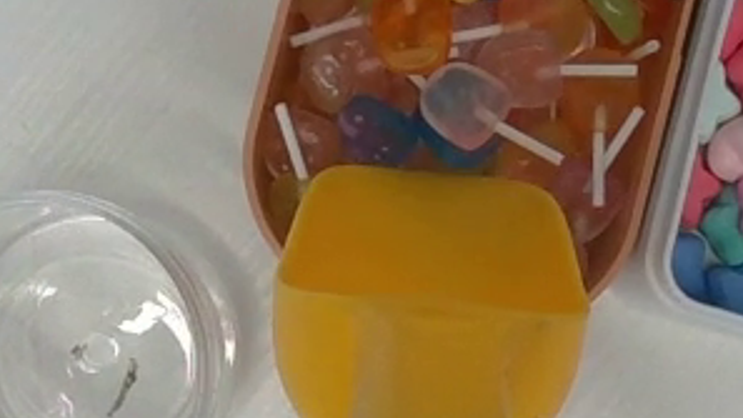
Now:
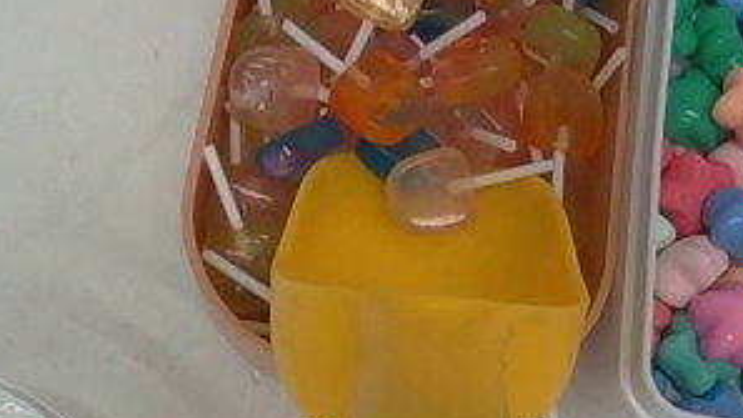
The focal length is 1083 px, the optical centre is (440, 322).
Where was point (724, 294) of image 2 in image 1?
out of view
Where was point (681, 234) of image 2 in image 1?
out of view
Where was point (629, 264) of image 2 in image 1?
[675, 153]
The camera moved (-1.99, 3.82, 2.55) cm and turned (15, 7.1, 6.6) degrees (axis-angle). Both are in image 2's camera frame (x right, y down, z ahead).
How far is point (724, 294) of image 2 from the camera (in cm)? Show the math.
In image 1: out of view, so can't triangulate
Depth by eye ≈ 27.9 cm
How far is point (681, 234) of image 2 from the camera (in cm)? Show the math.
In image 1: out of view, so can't triangulate
Depth by eye ≈ 29.5 cm
